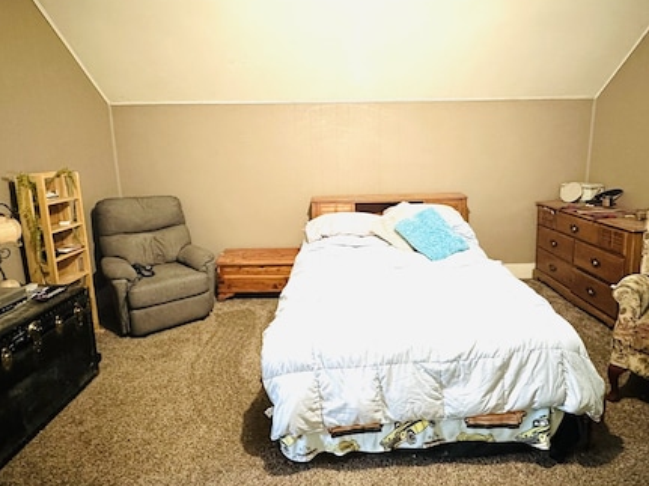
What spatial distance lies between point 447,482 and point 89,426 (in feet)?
5.60

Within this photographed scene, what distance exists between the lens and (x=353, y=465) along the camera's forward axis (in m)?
1.85

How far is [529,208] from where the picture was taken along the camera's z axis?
3905mm

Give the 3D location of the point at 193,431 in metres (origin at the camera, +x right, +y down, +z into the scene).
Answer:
(-0.63, 0.90, 2.10)

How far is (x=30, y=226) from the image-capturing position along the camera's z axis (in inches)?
105

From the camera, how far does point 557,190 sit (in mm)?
3843

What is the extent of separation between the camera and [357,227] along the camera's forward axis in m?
3.22

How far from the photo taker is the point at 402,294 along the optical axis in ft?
6.94

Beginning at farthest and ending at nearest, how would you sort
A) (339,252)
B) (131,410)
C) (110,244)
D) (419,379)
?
(110,244), (339,252), (131,410), (419,379)

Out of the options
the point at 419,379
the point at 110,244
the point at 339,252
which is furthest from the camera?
the point at 110,244

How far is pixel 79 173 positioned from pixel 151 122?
2.59 ft

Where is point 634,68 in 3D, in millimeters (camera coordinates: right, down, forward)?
(2469, -1392, 3184)

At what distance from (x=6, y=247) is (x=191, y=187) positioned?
1541 mm

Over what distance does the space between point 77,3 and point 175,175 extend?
58.2 inches

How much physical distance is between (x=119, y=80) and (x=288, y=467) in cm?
323

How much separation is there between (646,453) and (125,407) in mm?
2487

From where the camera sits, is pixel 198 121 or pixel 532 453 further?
pixel 198 121

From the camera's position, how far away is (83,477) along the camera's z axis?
1.84m

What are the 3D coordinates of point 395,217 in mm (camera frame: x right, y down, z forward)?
(538, -201, 3138)

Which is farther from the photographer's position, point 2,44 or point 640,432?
point 2,44

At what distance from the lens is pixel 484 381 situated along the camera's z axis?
1.72 m

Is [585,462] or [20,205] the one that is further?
[20,205]

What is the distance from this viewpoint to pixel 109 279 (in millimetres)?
3047
